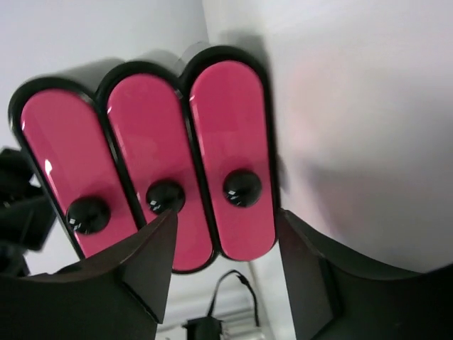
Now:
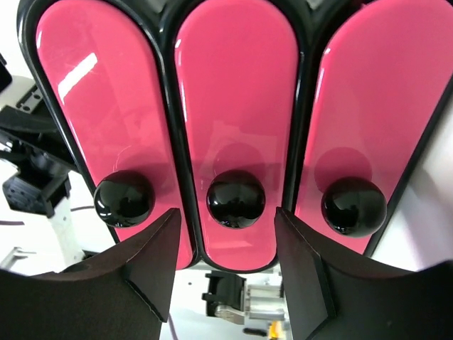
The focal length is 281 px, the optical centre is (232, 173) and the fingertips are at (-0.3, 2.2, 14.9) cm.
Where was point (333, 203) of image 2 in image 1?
[228, 187]
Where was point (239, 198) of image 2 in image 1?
[166, 194]
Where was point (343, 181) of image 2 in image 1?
[232, 172]
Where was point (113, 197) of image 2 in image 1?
[80, 213]
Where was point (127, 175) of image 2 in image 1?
[88, 198]
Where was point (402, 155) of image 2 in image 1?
[262, 149]
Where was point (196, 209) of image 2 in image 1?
[143, 218]
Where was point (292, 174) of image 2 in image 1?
[200, 175]
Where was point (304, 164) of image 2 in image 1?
[204, 166]
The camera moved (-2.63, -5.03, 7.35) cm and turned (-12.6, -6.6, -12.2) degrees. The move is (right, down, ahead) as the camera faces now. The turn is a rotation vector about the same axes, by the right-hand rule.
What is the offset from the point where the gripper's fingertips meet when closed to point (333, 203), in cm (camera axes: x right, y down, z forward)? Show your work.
Same point in image 1: (228, 187)
Lens distortion: small
Without the rotation = (228, 187) rotated by (12.6, 6.6, 12.2) degrees = (264, 127)
Shift in y = 127 - 203 = -76 px
Pixels from centre = 127 - 173 = -46 px
Depth = (focal length * move down - pixels from centre * move ahead) / shift = (281 * (-5.03) - (-46) * 7.35) / (-76) = (-1413.43 - (-338.1)) / (-76) = -1075.33 / (-76) = 14.1 cm
Right of the camera = (x - centre x) * depth / focal length = (333 - 232) * 14.1 / 281 = 5.1 cm
Down from the camera = (y - centre y) * depth / focal length = (203 - 173) * 14.1 / 281 = 1.5 cm
From the fingertips = (right, down, depth) - fingertips = (5.1, 1.5, 14.1) - (-0.3, 2.2, 14.9) = (5.4, -0.7, -0.8) cm
Would closing now pinch that exact spot? no
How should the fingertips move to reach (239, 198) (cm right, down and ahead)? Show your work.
Same point in image 1: (166, 194)
Lens distortion: small
Without the rotation = (166, 194) rotated by (12.6, 6.6, 12.2) degrees = (202, 122)
Shift in y = 122 - 198 = -76 px
Pixels from centre = 122 - 173 = -51 px
Depth = (focal length * move down - pixels from centre * move ahead) / shift = (281 * (-5.03) - (-51) * 7.35) / (-76) = (-1413.43 - (-374.85)) / (-76) = -1038.58 / (-76) = 13.7 cm
Right of the camera = (x - centre x) * depth / focal length = (239 - 232) * 13.7 / 281 = 0.3 cm
Down from the camera = (y - centre y) * depth / focal length = (198 - 173) * 13.7 / 281 = 1.2 cm
From the fingertips = (right, down, depth) - fingertips = (0.3, 1.2, 13.7) - (-0.3, 2.2, 14.9) = (0.6, -1.0, -1.2) cm
Would closing now pinch that exact spot? maybe
